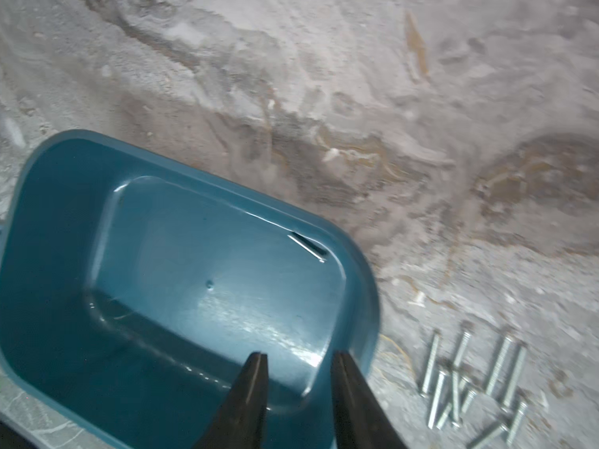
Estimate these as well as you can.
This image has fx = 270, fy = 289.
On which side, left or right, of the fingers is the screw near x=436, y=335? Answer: Right.
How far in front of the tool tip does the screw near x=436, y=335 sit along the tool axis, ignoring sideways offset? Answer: Approximately 7.5 cm.
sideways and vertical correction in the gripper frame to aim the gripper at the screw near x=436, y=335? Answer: Right by 9.5 cm, then down by 7.1 cm.
